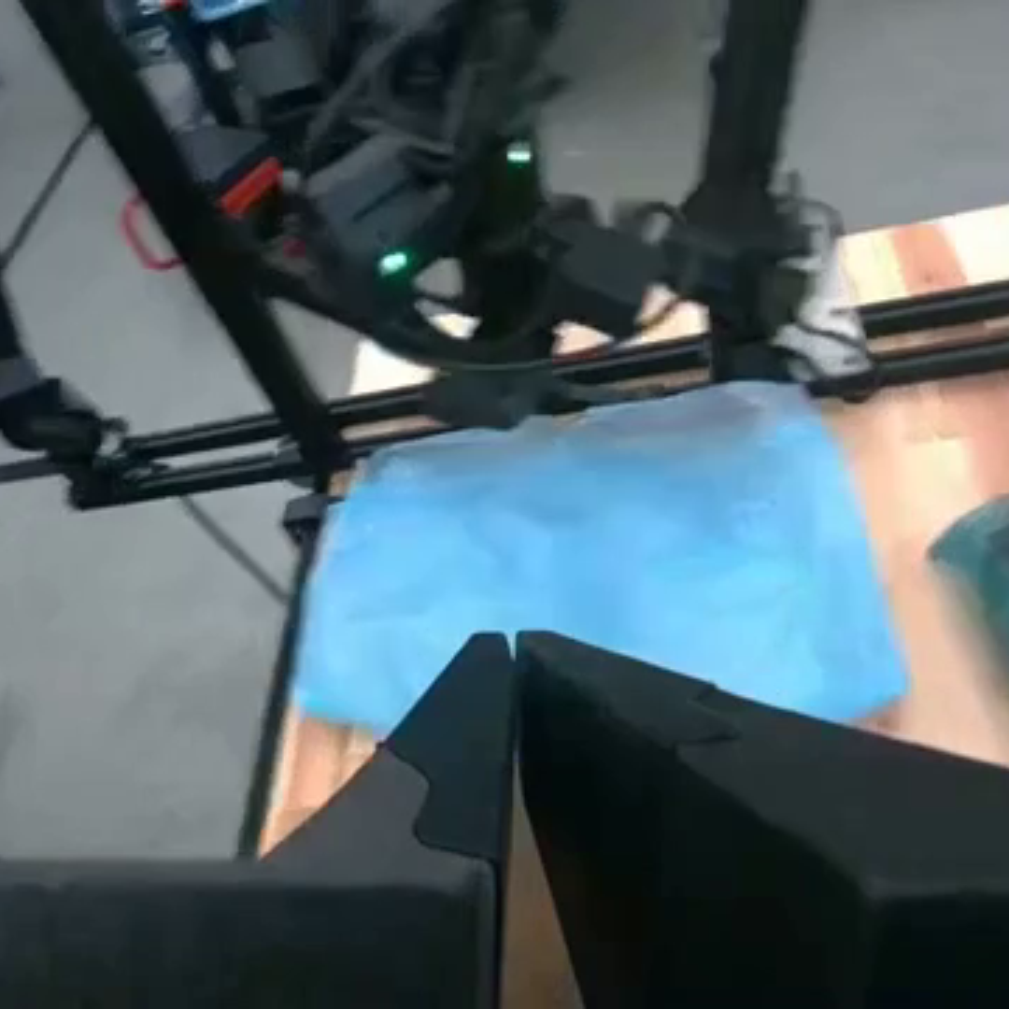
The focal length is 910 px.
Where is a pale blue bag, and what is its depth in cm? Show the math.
Position in the image: (646, 528)
Endpoints: (314, 566), (869, 549)
Span in the image = sqrt((869 - 314)^2 + (566 - 549)^2) = 555 px
Physical span ≈ 40.8 cm
Depth = focal length * physical span / span in the image = 910 * 40.8 / 555 = 66.9 cm
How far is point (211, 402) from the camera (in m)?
2.236
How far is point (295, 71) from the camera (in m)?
2.571
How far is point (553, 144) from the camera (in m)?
2.443
